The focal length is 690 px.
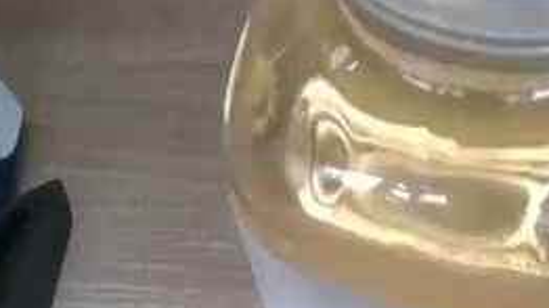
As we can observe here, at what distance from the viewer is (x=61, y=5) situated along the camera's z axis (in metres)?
0.29

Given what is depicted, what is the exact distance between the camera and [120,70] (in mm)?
274

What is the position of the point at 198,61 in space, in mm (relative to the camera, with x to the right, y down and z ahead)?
(-30, -36, 275)

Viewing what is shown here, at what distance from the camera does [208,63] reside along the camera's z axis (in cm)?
27.4

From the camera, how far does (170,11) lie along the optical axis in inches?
11.45

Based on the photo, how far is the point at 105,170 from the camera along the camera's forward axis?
9.75 inches

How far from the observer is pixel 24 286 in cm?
9.7

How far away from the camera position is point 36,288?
103 millimetres

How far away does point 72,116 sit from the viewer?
0.26 m

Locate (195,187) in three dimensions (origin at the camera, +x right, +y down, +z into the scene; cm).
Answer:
(-2.8, 1.2, 24.2)

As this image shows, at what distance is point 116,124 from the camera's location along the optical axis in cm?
25.9
